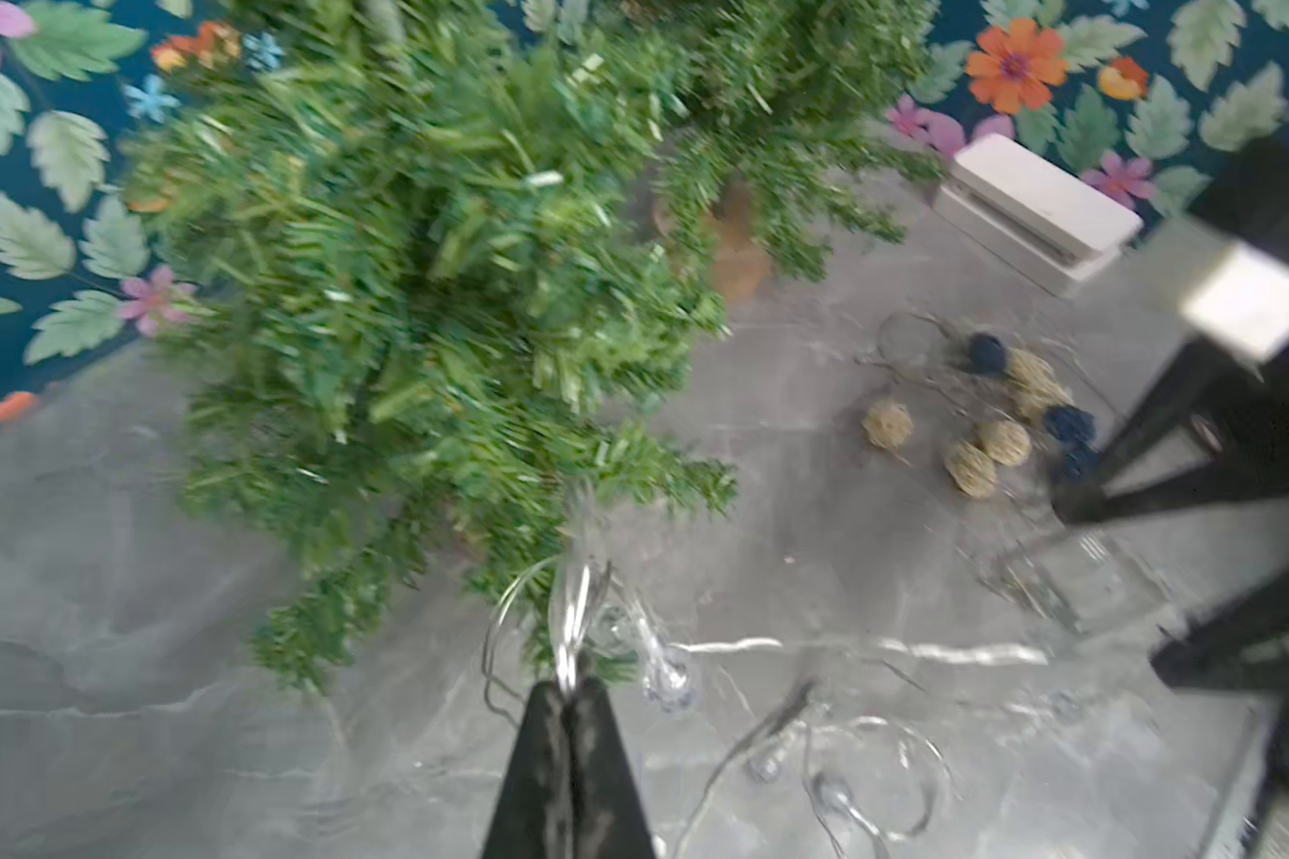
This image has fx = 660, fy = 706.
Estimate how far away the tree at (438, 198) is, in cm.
22.3
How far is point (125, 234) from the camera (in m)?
0.540
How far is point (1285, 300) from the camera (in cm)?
16.8
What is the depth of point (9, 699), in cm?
39.8
